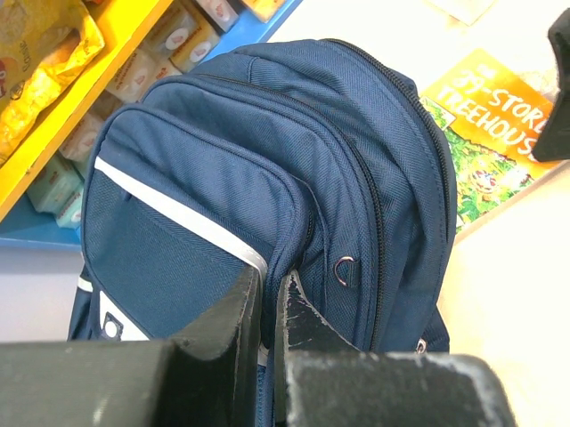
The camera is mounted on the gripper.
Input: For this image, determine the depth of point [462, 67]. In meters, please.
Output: 0.33 m
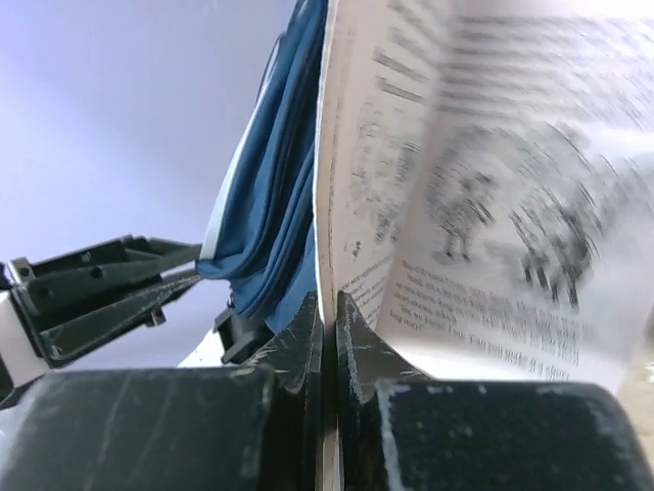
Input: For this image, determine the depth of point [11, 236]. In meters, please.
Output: 0.59 m
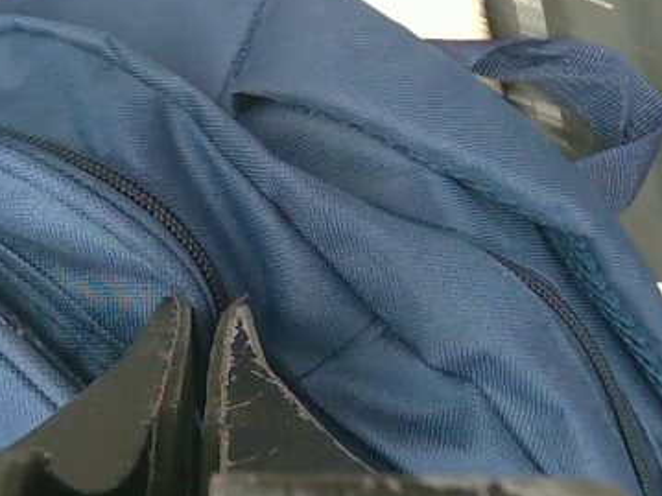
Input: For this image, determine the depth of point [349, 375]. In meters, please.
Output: 0.16 m
